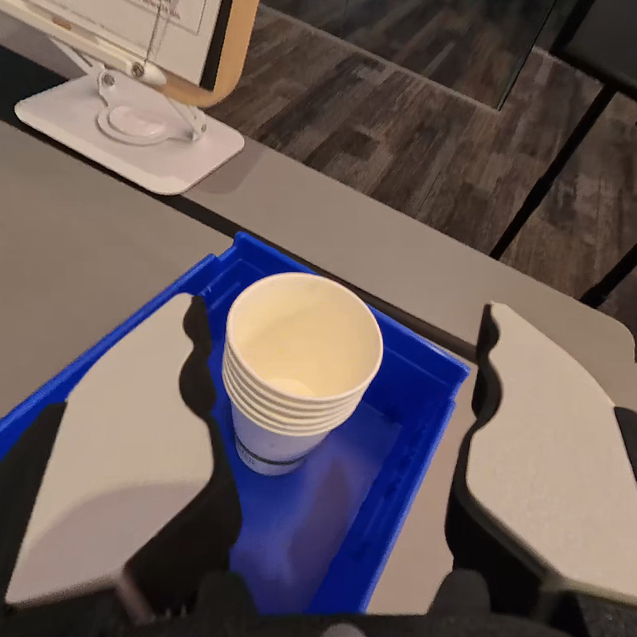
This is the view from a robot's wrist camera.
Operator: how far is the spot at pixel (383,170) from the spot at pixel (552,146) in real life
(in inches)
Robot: 45.1
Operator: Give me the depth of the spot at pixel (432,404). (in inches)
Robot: 14.3
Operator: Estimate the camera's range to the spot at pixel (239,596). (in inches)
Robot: 2.2
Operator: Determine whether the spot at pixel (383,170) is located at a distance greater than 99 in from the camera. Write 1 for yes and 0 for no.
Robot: 0
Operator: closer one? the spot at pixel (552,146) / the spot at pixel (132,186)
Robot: spot at pixel (132,186)
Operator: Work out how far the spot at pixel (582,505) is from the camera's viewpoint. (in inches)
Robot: 2.6
